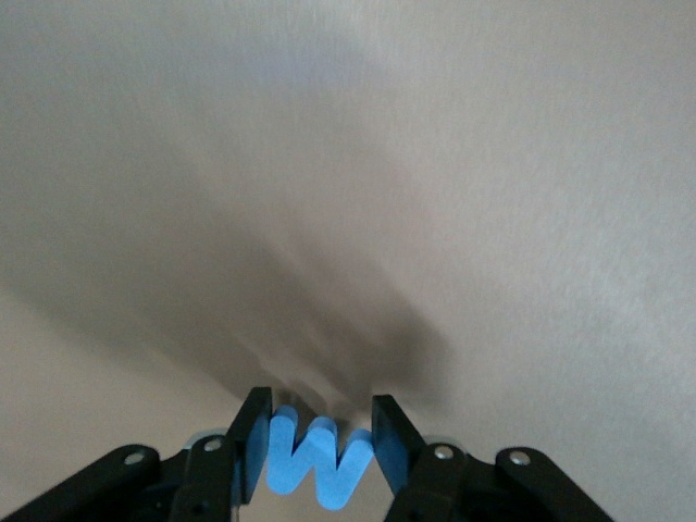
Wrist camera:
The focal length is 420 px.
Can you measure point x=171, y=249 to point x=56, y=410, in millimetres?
Approximately 95 millimetres.
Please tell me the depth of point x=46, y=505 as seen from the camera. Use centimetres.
Approximately 9.1 centimetres.
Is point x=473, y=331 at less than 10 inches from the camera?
Yep.
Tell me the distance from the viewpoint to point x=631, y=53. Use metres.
Approximately 0.125 metres.
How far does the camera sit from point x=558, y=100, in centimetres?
Approximately 13.1 centimetres.
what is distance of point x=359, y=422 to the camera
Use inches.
Approximately 6.5 inches.
